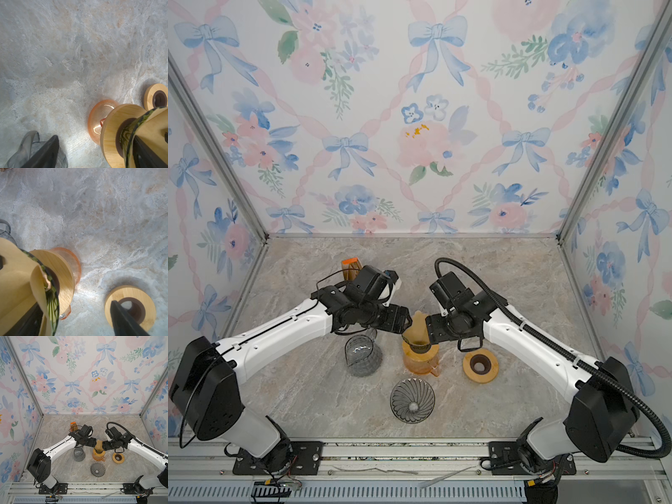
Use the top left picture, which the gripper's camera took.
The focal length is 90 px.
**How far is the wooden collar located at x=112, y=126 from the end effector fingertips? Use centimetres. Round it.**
~5 centimetres.

